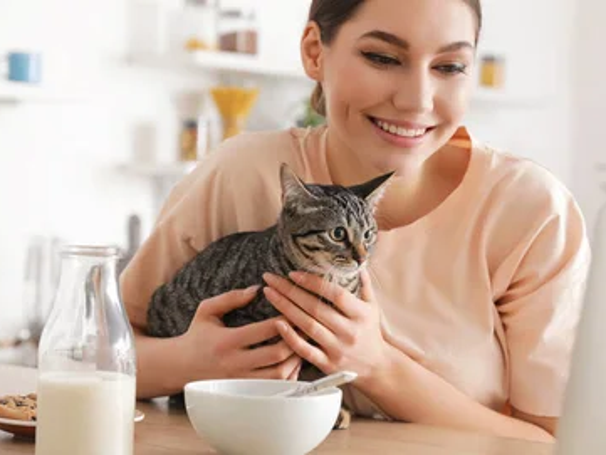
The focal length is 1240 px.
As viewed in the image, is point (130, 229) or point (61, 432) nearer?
point (61, 432)

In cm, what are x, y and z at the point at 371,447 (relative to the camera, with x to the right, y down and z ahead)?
(7, 22, 124)

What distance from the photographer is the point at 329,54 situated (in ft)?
5.23

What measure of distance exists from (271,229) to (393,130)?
7.6 inches

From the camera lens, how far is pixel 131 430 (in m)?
1.09

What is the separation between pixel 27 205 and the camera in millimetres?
3336

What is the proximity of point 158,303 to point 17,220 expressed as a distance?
1.84 m

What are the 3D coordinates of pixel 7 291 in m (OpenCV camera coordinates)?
(-0.79, 0.17, 3.31)

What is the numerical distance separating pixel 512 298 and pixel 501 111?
3185mm

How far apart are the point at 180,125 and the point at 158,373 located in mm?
2222

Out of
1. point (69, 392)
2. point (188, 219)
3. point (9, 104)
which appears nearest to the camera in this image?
point (69, 392)

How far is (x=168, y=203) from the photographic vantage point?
1.69 metres

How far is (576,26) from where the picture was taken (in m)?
4.82

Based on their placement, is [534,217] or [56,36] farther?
[56,36]

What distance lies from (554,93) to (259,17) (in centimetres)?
155

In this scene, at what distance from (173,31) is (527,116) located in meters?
1.76

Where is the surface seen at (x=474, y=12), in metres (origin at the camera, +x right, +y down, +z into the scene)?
(0.21, -0.27, 1.55)

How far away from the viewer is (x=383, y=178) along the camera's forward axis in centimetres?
138

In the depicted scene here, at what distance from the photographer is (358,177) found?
164cm

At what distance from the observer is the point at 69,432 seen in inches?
41.1

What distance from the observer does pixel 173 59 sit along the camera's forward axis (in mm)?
3395

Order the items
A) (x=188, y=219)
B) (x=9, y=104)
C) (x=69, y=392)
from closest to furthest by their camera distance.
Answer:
(x=69, y=392), (x=188, y=219), (x=9, y=104)

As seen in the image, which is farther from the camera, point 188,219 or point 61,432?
point 188,219
